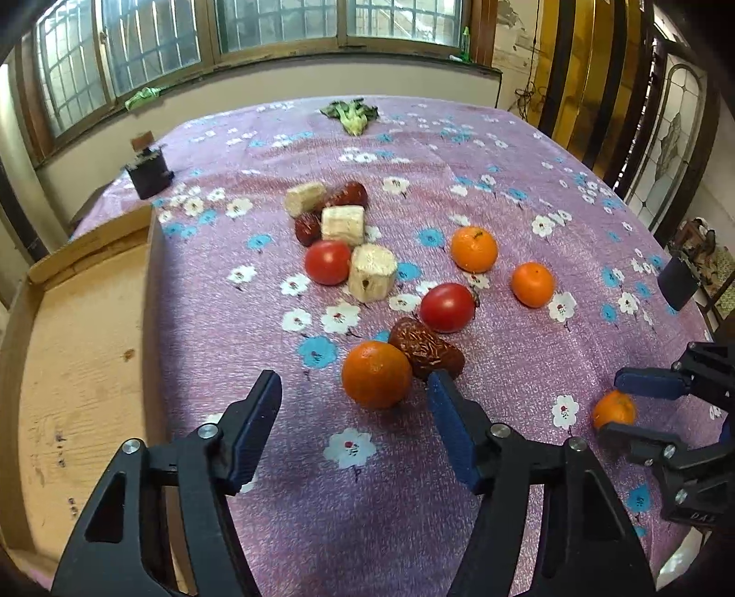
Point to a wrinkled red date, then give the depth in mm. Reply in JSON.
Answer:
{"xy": [425, 349], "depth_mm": 139}

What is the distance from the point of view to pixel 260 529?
98 mm

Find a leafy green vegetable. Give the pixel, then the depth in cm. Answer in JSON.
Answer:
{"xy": [352, 115], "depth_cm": 38.4}

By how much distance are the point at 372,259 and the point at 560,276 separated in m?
0.168

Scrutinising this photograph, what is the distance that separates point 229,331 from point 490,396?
165 mm

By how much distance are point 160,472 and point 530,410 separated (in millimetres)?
179

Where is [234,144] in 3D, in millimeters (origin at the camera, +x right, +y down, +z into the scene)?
(-195, -256, 382)

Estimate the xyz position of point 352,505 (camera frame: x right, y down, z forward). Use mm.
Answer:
(-1, 96, 108)

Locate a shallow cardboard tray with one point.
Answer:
[83, 345]

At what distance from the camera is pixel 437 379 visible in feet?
0.342

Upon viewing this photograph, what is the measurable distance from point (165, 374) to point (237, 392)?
56mm

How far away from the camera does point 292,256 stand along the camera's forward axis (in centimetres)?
21.2

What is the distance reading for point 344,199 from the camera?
0.727ft

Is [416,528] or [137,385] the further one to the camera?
[137,385]

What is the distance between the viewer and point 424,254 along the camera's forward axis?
21.2cm

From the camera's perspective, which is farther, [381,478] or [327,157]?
[327,157]

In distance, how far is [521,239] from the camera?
22.0cm

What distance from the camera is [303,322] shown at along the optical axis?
0.175 meters

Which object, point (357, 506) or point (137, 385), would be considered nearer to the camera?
point (357, 506)

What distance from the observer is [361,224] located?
0.631 ft
